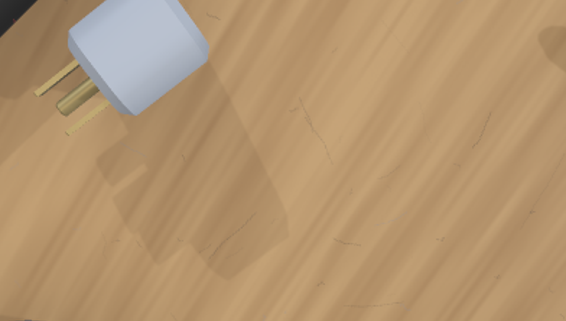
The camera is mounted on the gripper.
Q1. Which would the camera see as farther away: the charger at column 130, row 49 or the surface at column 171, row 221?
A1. The surface at column 171, row 221.

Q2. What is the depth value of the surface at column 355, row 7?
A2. Roughly 19.3 centimeters.

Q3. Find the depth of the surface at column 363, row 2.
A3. Roughly 19.3 centimeters.

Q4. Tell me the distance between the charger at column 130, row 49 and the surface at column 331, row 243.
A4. Roughly 9.3 centimeters.

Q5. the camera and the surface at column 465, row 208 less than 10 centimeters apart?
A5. No.

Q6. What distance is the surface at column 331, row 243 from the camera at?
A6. Roughly 20.3 centimeters.

